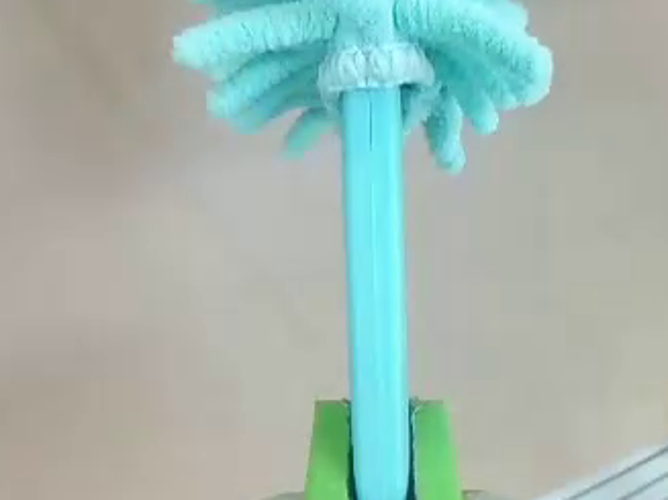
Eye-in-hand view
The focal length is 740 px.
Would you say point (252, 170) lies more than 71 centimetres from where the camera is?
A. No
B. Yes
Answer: A
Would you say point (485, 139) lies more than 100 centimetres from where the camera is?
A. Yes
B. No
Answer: B
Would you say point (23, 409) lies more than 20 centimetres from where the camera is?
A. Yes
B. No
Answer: A
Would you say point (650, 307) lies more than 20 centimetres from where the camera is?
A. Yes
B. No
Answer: A
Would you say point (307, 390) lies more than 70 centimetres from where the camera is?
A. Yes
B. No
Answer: B
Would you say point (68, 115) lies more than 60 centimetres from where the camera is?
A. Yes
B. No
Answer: B
